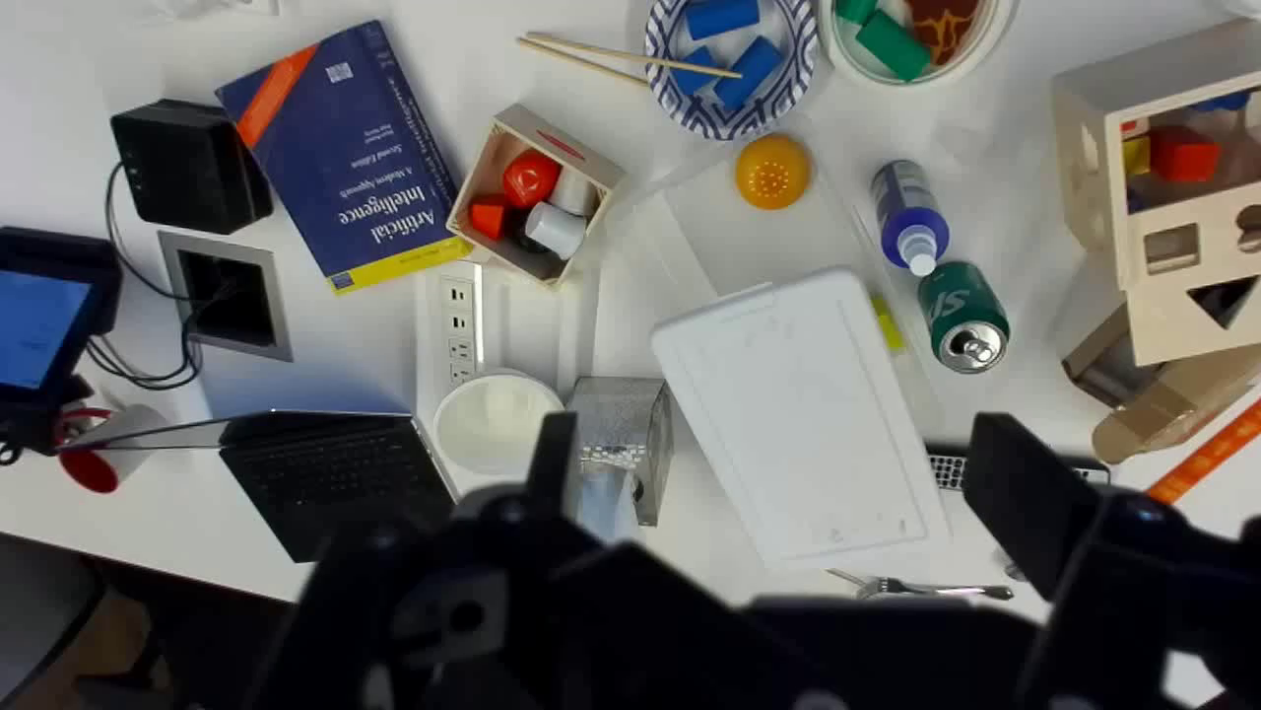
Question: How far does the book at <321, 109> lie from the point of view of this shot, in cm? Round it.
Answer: 75cm from the camera.

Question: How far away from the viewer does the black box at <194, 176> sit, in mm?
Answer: Maybe 802mm.

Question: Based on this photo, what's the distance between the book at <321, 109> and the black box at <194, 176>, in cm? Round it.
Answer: That's roughly 18cm.

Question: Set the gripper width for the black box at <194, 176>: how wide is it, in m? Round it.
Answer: Just about 0.14m.

